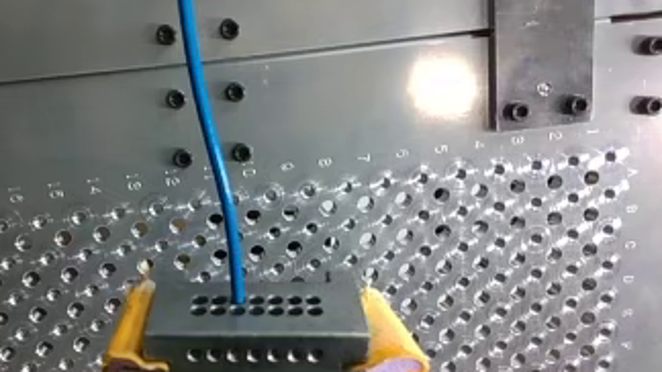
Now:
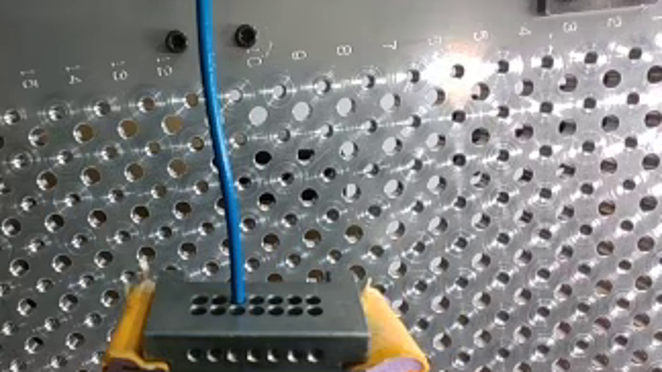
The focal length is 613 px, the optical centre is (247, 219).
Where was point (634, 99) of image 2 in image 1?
[574, 198]
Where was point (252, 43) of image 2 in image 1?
[247, 158]
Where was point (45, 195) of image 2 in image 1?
[68, 286]
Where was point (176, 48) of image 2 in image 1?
[182, 163]
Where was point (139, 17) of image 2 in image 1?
[150, 137]
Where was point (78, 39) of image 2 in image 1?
[98, 156]
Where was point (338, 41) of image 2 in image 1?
[320, 155]
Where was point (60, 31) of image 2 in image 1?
[82, 150]
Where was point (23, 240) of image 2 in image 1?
[48, 325]
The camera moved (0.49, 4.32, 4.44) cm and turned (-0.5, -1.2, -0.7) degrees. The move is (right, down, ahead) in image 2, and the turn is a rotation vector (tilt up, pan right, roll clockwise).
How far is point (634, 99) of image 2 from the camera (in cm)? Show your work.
Same point in image 1: (574, 198)
Lens distortion: small
Without the rotation = (574, 198) rotated by (0.5, 1.2, 0.7) degrees = (591, 196)
Parallax in y = 196 - 99 = 97 px
Pixels from centre = 196 - 219 = -23 px
Depth = (focal length * move down - pixels from centre * move ahead) / parallax = (613 * 4.32 - (-23) * 4.44) / 97 = (2648.16 - (-102.12)) / 97 = 2750.28 / 97 = 28.4 cm
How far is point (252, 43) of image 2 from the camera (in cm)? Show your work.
Same point in image 1: (247, 158)
Lens distortion: small
Without the rotation = (247, 158) rotated by (0.5, 1.2, 0.7) degrees = (261, 153)
Parallax in y = 153 - 43 = 110 px
Pixels from centre = 153 - 219 = -66 px
Depth = (focal length * move down - pixels from centre * move ahead) / parallax = (613 * 4.32 - (-66) * 4.44) / 110 = (2648.16 - (-293.04)) / 110 = 2941.2 / 110 = 26.7 cm
